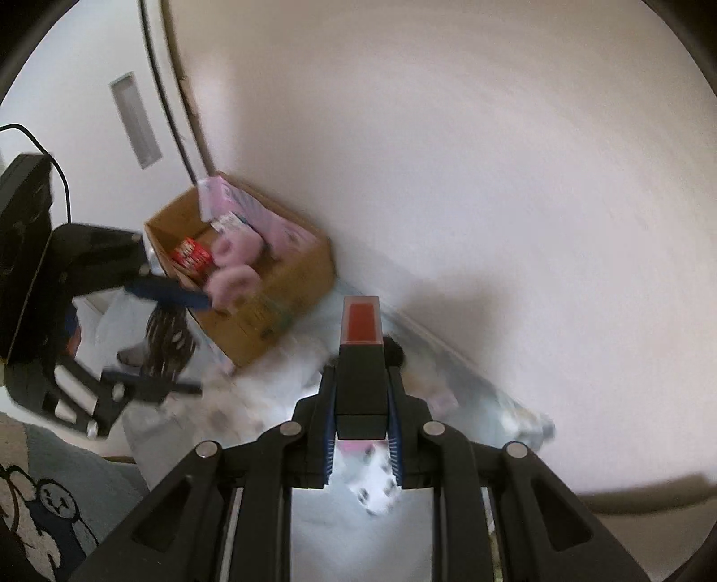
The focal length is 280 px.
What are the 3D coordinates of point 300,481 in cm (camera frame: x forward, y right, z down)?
(6.2, -1.6, 4.9)

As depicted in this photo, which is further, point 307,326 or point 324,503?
point 307,326

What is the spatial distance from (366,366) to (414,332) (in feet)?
0.74

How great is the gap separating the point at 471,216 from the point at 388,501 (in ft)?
0.94

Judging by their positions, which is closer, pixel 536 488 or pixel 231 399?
pixel 536 488

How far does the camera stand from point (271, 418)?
0.912 feet

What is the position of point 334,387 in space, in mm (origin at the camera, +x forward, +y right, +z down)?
(102, -9, 33)

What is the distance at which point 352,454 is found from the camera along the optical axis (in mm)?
255

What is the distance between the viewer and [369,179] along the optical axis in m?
0.24

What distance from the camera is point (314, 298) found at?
35.5 cm

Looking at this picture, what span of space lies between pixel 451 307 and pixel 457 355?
6.9 cm

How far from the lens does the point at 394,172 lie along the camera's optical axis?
0.724ft

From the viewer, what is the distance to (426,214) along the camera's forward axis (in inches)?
9.10

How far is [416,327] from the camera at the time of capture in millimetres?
326

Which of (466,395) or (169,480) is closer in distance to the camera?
(169,480)

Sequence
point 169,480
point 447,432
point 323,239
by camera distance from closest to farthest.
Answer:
point 169,480
point 447,432
point 323,239

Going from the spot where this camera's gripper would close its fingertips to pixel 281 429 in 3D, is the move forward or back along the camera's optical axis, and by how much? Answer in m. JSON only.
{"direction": "back", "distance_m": 0.057}

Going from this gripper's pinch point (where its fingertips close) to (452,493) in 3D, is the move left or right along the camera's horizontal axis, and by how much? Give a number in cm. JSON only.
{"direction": "right", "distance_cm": 2.0}

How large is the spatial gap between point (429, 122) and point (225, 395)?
0.35m

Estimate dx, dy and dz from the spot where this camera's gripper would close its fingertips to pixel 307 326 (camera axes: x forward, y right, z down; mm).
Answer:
(214, -65, -5)

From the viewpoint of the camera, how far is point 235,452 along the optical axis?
0.213 ft

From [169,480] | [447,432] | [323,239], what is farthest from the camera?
[323,239]

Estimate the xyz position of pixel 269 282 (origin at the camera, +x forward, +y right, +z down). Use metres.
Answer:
(0.287, -0.095, -0.020)

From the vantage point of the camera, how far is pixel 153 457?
0.730 ft

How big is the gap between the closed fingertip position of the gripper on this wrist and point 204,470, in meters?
0.09

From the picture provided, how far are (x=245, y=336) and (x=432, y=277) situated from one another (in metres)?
0.21

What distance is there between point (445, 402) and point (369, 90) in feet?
1.07
